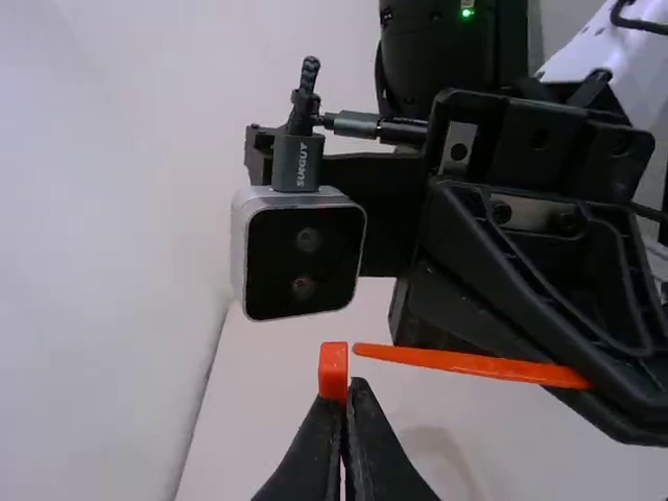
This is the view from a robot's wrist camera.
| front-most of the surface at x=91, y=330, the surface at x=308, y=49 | The surface at x=91, y=330 |
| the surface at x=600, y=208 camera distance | 0.130 m |
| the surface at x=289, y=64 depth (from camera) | 0.779 m |
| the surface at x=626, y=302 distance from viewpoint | 0.103 m |
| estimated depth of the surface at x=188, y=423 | 0.675 m |
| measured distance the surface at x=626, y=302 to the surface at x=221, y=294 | 0.957 m |
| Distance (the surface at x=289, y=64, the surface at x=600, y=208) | 0.761 m |
